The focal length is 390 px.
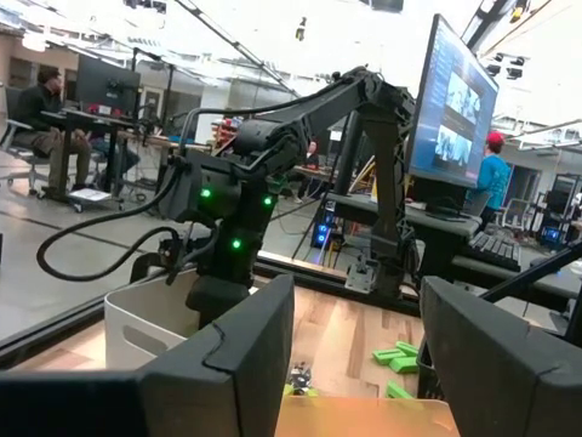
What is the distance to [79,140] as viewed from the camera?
400.4cm

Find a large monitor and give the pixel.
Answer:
[454, 98]

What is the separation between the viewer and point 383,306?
0.753 meters

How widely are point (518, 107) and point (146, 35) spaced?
14.965 ft

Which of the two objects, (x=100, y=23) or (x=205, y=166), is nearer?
(x=205, y=166)

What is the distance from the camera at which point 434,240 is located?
3.656 feet

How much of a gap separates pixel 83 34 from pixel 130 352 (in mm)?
5812

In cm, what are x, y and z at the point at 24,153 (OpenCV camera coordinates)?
(-264.9, -64.9, 411.6)

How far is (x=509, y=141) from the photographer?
14.165 feet

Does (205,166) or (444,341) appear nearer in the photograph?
(444,341)

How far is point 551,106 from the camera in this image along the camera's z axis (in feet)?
13.293

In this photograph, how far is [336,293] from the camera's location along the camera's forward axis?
2.528 feet

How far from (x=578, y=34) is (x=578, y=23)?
0.103 meters

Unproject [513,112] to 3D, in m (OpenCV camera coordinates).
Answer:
(2.507, -1.196, 4.209)

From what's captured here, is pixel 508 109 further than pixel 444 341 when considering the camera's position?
Yes

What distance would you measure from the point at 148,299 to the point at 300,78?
4780 millimetres

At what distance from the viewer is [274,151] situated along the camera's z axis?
443 millimetres

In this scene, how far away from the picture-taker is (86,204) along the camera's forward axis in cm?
393.5
